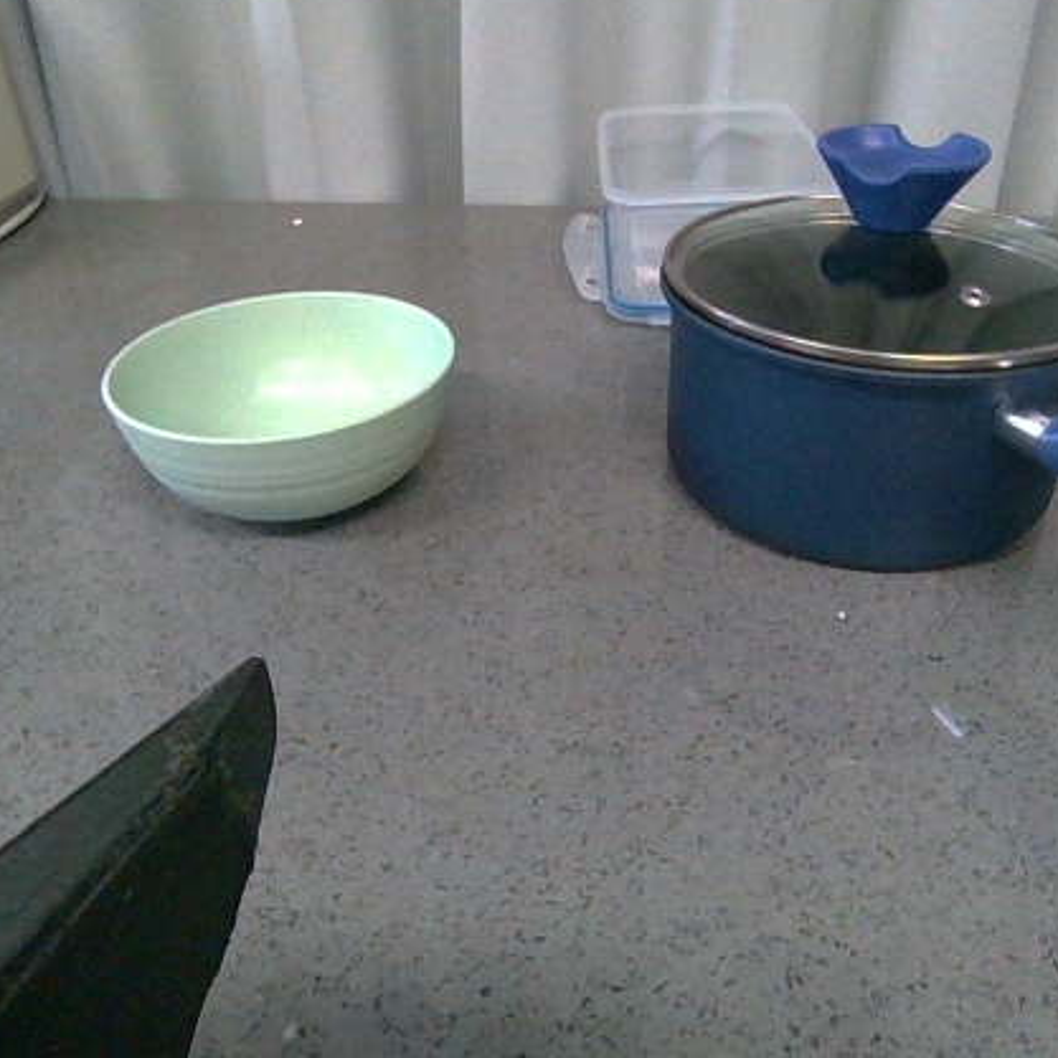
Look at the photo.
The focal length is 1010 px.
### Report the depth value at the green bowl at x=277, y=407. I need it in metres.
0.446 m

### Set the gripper width for the green bowl at x=277, y=407: how wide is it (metres)?
0.121 m

### Measure the straight-line distance from the green bowl at x=277, y=407 to the navy lidded pot at x=879, y=412. I need it in metres.
0.260 m

### distance from camera to the navy lidded pot at x=879, y=412 (metres)?
0.326 m

